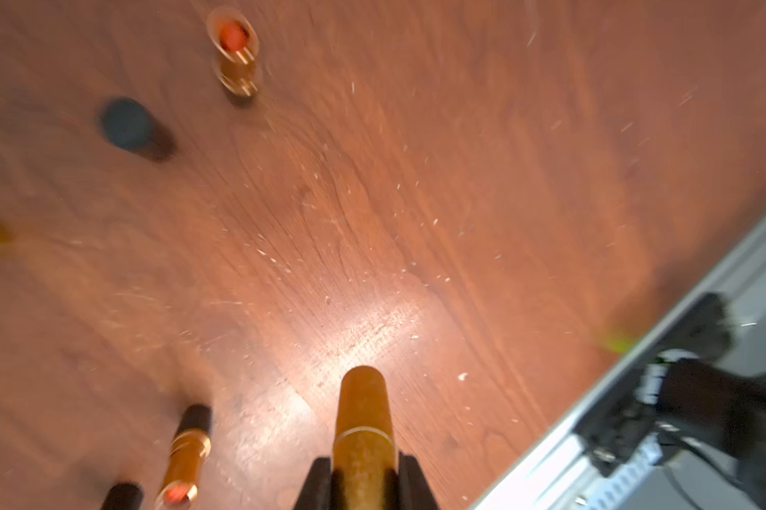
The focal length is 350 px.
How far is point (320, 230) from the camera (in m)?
0.227
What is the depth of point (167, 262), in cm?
20.3
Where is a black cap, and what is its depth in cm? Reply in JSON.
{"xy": [125, 118], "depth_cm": 14.7}
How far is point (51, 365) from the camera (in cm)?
19.4
